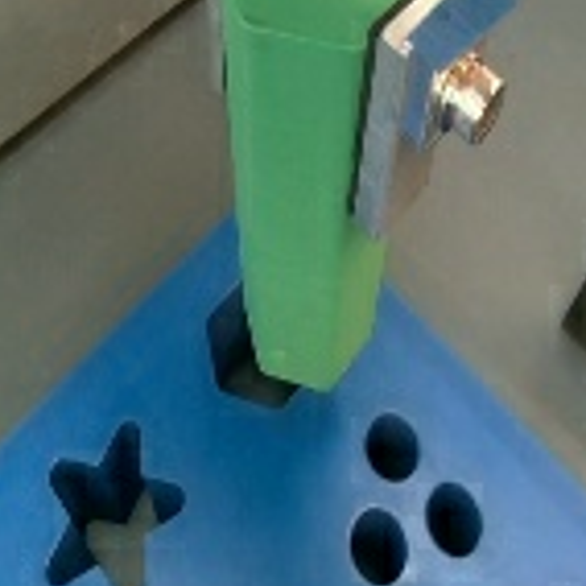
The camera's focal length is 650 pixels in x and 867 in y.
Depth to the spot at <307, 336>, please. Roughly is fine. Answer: 17 centimeters
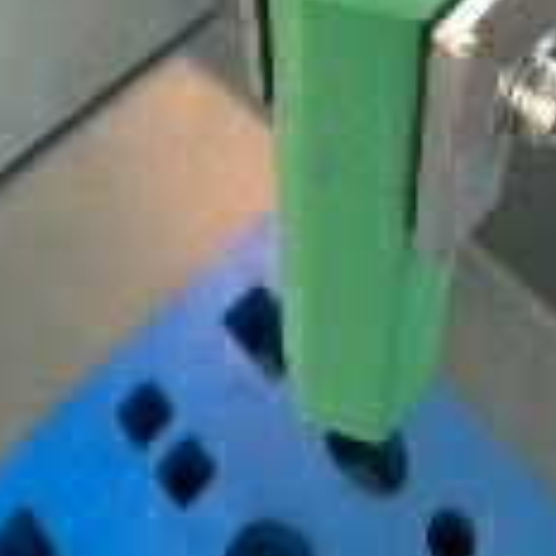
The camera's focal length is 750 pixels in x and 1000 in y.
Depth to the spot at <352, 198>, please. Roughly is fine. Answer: 14 centimeters
